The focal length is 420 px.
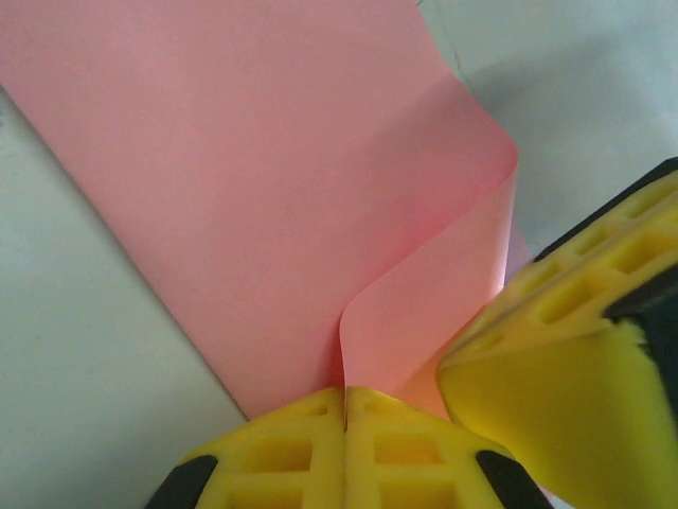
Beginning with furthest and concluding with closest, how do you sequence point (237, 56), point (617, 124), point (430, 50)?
point (617, 124) > point (430, 50) > point (237, 56)

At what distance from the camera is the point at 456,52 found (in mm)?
122

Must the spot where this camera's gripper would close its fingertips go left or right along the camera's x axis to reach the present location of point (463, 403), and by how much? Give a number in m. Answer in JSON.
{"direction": "right", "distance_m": 0.021}

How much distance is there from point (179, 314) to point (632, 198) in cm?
9.5

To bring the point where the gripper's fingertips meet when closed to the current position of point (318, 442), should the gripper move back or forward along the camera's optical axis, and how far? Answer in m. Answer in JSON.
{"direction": "back", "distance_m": 0.024}

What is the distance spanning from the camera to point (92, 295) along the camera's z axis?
7.1 centimetres

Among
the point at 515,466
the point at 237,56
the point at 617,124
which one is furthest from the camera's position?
the point at 617,124

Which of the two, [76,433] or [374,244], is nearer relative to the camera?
[76,433]

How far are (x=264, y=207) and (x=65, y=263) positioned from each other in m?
0.038

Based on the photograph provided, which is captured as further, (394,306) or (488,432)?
(394,306)

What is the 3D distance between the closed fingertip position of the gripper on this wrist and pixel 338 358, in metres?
0.011

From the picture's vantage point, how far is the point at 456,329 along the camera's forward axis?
117 millimetres

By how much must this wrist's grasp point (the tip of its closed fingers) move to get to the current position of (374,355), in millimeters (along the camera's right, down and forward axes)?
(7, -10, 8)

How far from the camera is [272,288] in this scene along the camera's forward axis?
0.089 metres

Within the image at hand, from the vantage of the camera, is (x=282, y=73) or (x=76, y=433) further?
(x=282, y=73)

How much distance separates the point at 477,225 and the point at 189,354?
8.7 centimetres

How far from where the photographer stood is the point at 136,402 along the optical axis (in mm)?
74

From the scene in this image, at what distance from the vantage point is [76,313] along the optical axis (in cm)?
7.0

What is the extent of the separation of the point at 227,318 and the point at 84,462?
0.110 ft

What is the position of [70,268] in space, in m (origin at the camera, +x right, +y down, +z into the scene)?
(-0.045, 0.003, 0.070)

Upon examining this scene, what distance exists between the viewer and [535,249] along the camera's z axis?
0.138 meters

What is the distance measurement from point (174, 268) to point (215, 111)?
3.2 centimetres

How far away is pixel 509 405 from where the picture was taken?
0.064 metres

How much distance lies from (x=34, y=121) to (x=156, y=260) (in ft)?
0.097

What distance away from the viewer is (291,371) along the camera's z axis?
0.090m

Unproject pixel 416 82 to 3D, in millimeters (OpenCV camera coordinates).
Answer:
(21, -47, 113)

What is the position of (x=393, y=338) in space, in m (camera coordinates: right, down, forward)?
(0.014, 0.021, 0.105)
